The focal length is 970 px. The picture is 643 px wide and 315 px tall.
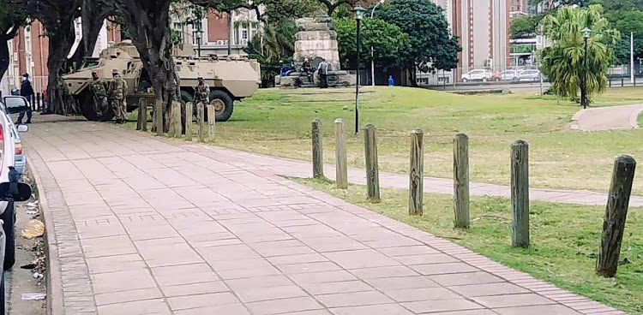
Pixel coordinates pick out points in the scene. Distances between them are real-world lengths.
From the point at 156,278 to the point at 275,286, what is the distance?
1.03 m

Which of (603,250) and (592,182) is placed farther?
(592,182)

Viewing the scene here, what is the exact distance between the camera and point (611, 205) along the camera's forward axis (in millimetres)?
7137

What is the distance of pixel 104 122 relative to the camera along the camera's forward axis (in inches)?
1137

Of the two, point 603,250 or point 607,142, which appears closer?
point 603,250

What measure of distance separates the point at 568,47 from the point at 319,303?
37194mm

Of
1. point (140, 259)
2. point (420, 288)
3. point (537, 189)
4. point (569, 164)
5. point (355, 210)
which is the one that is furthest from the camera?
point (569, 164)

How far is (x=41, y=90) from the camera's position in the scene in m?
53.0

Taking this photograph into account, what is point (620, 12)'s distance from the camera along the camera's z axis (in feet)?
237

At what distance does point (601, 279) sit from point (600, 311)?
1.07m

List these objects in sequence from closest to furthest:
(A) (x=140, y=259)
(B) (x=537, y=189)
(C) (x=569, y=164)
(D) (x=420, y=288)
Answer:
(D) (x=420, y=288) → (A) (x=140, y=259) → (B) (x=537, y=189) → (C) (x=569, y=164)

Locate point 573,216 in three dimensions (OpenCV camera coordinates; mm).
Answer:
(2719, 635, 10508)

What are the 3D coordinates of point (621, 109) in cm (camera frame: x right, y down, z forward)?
(1002, -159, 3244)

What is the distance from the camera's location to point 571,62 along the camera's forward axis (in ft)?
135

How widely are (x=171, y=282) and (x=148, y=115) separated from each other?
23.5 metres

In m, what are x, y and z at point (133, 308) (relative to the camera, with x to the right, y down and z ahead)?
(-1.28, 1.03, 6.62)

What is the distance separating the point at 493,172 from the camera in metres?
15.9

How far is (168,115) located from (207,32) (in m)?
51.5

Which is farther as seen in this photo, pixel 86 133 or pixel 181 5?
pixel 181 5

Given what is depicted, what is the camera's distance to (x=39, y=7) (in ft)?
117

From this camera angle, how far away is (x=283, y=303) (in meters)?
6.61

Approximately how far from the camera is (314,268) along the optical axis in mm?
7703

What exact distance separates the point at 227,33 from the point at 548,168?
58.6m
